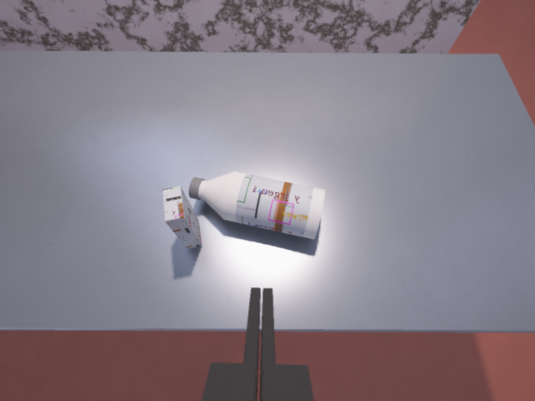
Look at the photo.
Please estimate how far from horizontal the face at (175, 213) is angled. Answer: approx. 0 deg
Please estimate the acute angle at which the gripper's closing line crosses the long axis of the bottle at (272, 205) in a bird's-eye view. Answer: approx. 12 deg
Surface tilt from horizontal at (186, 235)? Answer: approx. 90 deg
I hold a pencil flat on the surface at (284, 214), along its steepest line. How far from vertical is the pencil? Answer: approx. 50 deg
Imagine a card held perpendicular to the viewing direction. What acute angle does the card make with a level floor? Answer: approx. 26 deg
